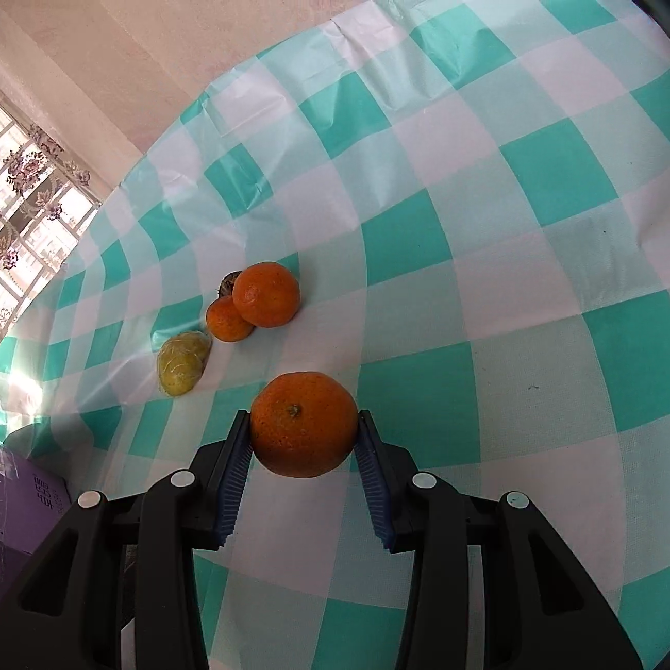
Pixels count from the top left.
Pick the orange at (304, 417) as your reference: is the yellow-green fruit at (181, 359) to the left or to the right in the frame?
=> Left
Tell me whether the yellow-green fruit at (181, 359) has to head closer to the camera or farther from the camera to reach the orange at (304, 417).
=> Closer
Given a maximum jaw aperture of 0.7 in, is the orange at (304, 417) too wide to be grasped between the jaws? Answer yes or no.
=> Yes
